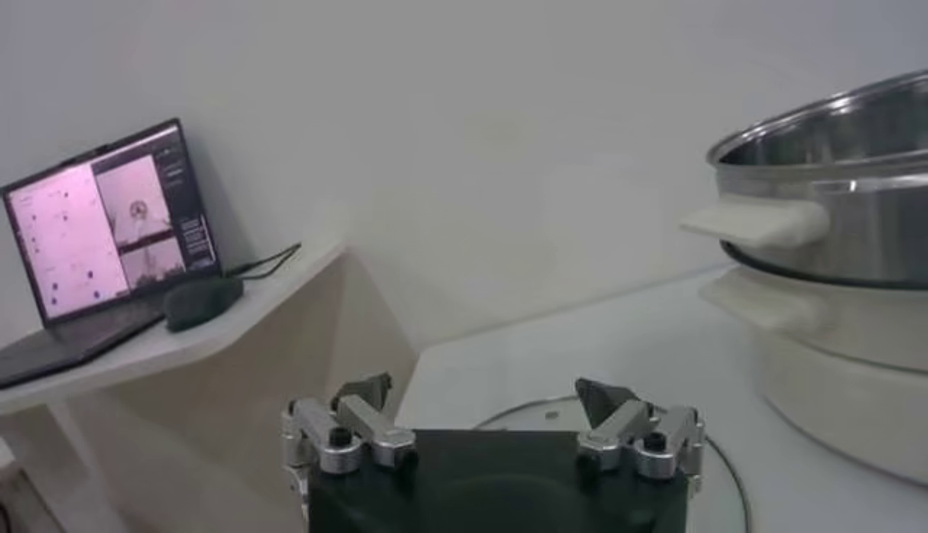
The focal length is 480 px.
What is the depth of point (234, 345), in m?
0.827
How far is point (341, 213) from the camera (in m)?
0.740
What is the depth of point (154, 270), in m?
0.748
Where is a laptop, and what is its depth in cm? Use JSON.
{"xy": [108, 215], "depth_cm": 75.4}
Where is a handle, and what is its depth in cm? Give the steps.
Pixel: (759, 222)
Opposite edges: (690, 216), (828, 227)
Size in pixels = √((828 - 690)² + (227 - 216)²) = 138 px
True size ≈ 8.5 cm
Distance = focal length · true size / size in pixels = 480 · 8.5 / 138 = 29.6 cm
